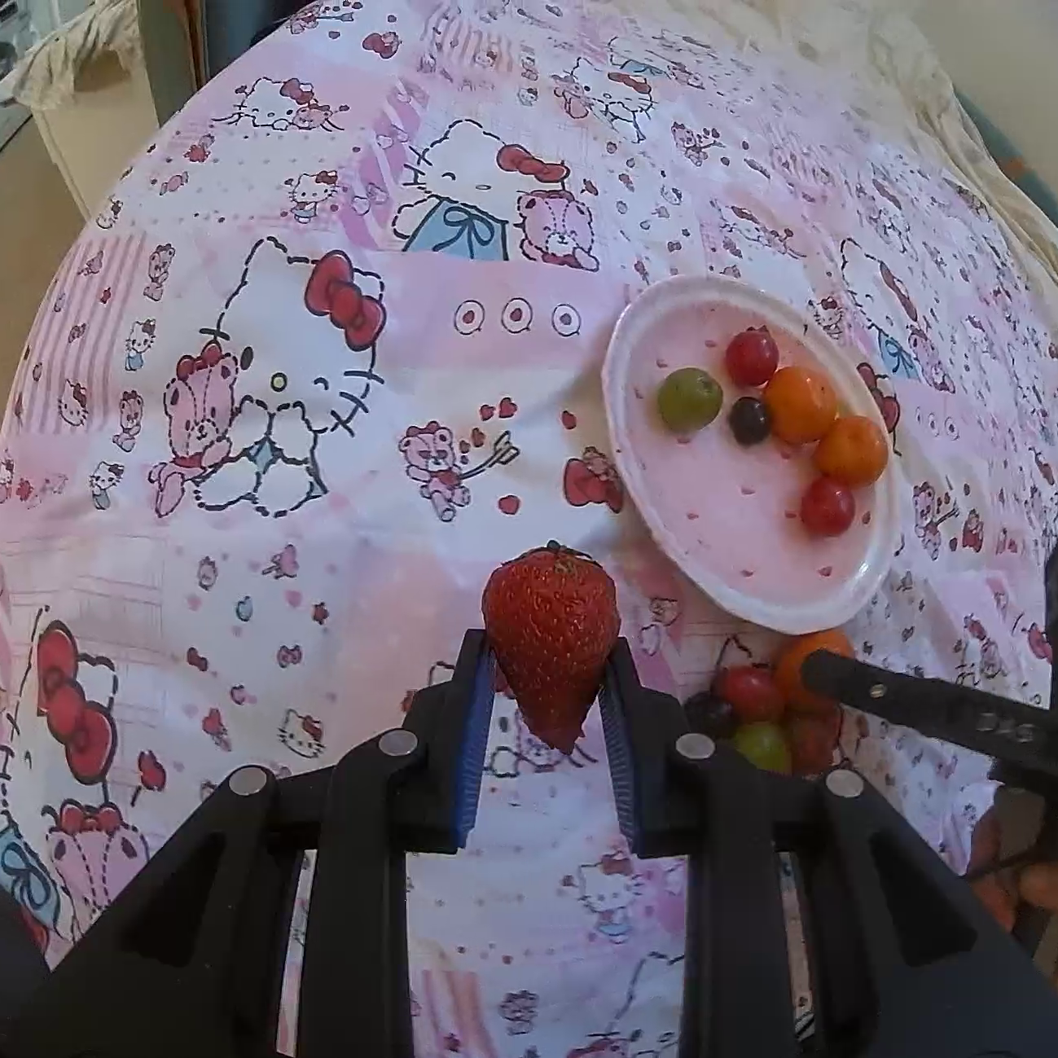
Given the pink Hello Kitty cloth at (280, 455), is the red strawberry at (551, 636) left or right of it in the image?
right
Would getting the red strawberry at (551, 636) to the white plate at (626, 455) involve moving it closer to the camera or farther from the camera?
farther
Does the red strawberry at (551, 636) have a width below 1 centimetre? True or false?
false
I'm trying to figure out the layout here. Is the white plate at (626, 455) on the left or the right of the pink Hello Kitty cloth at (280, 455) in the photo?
right
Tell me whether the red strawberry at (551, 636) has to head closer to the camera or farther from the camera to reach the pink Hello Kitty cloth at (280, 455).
farther
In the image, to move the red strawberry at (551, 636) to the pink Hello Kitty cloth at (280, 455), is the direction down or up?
up
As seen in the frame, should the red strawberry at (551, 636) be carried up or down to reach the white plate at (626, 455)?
up
